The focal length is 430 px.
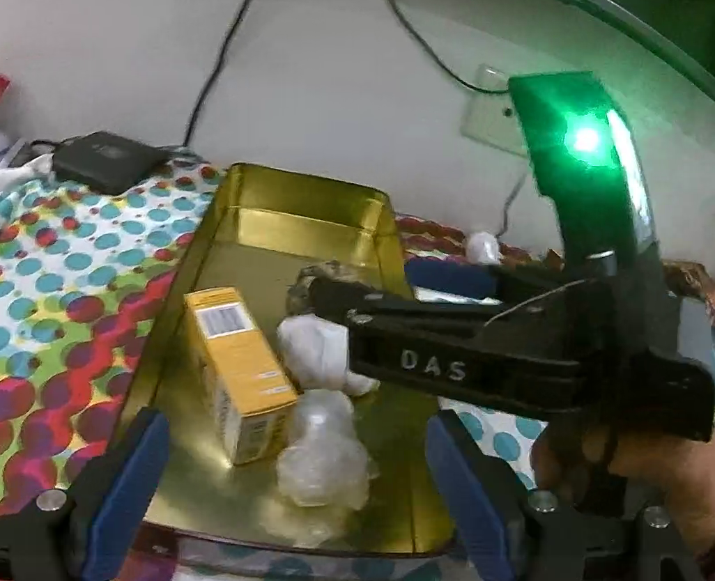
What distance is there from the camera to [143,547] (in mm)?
148

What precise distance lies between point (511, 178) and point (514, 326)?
395 mm

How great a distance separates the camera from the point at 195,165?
0.45 meters

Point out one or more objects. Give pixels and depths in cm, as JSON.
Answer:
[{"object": "rolled white sock", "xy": [321, 348], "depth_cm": 23.9}, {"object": "yellow carton", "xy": [237, 366], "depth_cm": 19.5}, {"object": "gold metal tray", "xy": [314, 194], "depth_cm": 40.4}]

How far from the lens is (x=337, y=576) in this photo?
0.538 feet

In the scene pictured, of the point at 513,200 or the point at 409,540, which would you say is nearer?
the point at 409,540

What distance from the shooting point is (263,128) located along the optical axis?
0.45 m

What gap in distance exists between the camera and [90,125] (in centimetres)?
43.1

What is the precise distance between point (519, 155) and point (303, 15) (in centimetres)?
28.2

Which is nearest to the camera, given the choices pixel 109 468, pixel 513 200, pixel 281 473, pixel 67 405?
pixel 109 468

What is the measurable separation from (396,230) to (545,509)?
0.29m

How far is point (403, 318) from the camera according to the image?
154 millimetres

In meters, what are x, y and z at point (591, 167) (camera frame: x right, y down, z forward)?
(0.073, -0.037, 0.114)

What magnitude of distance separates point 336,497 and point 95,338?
187 mm

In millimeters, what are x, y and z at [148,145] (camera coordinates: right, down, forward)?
(-240, -172, 438)

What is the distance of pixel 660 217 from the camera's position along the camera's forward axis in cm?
49.3

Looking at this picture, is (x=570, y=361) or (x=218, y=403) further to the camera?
(x=218, y=403)

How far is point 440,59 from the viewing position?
39.7 cm
